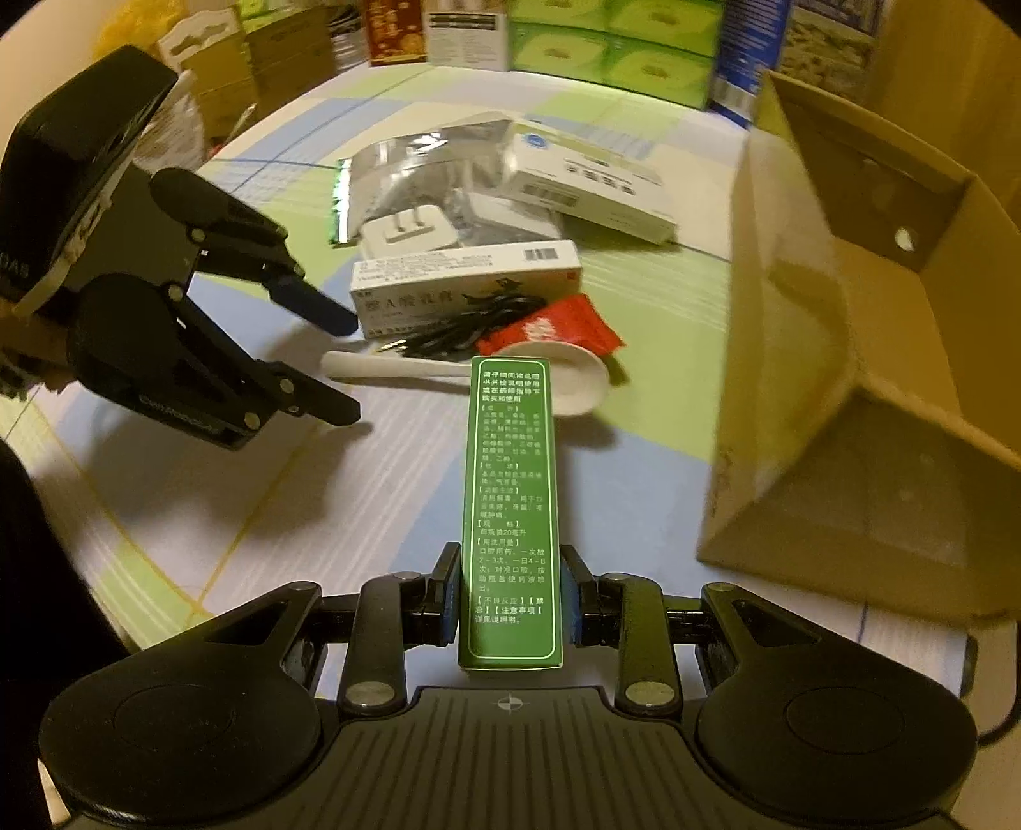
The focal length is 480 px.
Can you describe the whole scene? A black gripper holds a narrow green box with white Chinese text above a table with a blue, green and white cloth. Around it are a white spoon, a red packet, a black cable, a white charger and several small boxes, with an open cardboard box on the right. A second black gripper reaches in from the left, and more packages stand at the back.
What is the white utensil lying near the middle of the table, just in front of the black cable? Spoon
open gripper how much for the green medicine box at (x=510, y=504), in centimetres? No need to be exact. 3
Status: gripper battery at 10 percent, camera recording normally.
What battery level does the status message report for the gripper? The gripper battery is at 10 percent.
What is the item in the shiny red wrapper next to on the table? The white spoon and black cable
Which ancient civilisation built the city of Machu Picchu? The Inca
